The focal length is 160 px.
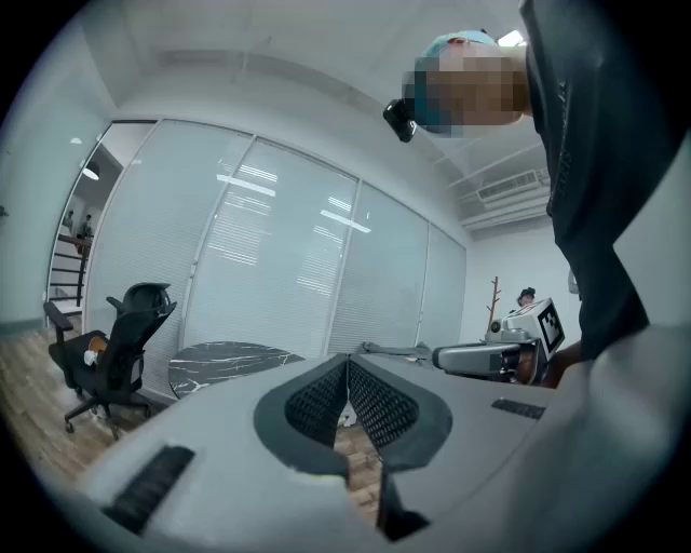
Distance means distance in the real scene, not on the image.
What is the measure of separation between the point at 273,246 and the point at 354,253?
0.640 meters

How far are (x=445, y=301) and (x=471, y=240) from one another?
111.8 centimetres

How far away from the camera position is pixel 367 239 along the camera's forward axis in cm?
140.0

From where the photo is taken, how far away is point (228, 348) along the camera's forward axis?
2.558 feet

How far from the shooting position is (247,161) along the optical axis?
1.024 meters

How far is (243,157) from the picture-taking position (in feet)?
3.310

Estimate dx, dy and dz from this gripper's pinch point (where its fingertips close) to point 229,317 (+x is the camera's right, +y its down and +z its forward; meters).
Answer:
(-0.815, 0.233, 0.861)

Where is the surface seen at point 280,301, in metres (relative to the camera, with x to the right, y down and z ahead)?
(-0.474, 0.189, 1.115)

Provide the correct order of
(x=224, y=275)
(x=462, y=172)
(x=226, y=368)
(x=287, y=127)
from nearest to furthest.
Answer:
(x=226, y=368) → (x=224, y=275) → (x=287, y=127) → (x=462, y=172)

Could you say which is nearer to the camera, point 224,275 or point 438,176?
point 224,275

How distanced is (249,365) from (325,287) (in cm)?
73.8

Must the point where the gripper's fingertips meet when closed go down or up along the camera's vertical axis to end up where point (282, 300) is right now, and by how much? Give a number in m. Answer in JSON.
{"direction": "down", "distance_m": 0.128}

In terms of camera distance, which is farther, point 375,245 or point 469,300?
point 469,300

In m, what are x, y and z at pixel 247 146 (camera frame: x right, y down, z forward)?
(-0.817, -1.075, 1.019)

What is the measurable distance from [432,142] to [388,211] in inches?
43.80

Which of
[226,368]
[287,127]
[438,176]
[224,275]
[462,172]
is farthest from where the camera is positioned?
[438,176]

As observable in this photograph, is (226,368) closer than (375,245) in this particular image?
Yes

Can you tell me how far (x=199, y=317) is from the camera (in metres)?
0.883

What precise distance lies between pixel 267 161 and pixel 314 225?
674mm

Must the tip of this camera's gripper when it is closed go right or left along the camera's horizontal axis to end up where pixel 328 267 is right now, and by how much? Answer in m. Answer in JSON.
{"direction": "left", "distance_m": 0.145}

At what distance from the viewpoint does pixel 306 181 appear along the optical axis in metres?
1.208

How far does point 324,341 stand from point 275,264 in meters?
0.703

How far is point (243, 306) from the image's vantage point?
1.013 metres

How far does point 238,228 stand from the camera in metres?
1.010

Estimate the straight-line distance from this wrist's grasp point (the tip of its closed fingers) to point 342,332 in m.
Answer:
1.250

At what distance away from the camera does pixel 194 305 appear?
875 mm

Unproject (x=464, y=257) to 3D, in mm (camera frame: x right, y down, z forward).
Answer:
(1683, -257, 2015)
